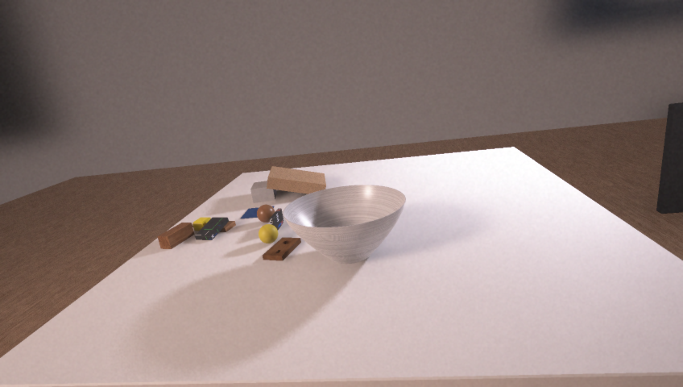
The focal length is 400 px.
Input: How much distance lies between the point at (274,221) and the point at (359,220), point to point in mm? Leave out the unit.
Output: 201
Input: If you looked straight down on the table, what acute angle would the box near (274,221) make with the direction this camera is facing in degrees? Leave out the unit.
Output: 10
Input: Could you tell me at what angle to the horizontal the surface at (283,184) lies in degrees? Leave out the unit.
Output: 90
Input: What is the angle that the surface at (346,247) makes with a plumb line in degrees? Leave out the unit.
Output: 36
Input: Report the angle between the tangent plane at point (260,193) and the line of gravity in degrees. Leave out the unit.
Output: 0
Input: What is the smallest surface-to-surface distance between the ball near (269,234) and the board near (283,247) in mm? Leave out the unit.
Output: 9
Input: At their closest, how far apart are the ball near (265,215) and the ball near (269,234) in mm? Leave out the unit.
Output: 88
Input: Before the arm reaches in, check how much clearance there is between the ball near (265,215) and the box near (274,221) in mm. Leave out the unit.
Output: 15
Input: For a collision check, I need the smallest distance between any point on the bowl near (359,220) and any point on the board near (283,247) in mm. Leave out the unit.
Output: 55
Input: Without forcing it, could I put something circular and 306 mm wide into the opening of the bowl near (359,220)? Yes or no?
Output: No.
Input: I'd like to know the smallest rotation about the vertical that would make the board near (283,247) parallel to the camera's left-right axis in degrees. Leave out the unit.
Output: 70
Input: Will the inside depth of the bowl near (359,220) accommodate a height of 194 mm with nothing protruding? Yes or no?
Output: No.
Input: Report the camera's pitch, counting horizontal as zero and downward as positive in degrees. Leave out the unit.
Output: 17
